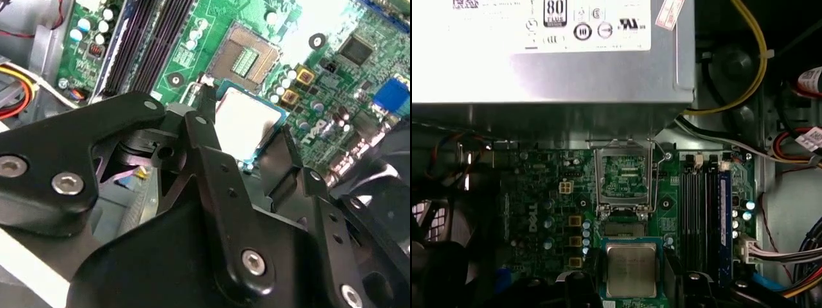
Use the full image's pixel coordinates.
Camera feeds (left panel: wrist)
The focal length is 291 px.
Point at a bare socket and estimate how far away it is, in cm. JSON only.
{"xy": [245, 56], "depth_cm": 20.8}
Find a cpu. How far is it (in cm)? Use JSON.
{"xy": [245, 121], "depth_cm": 14.7}
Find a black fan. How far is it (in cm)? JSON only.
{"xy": [401, 193], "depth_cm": 16.2}
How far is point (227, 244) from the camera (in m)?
0.063
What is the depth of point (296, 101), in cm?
22.9
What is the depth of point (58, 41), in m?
0.208
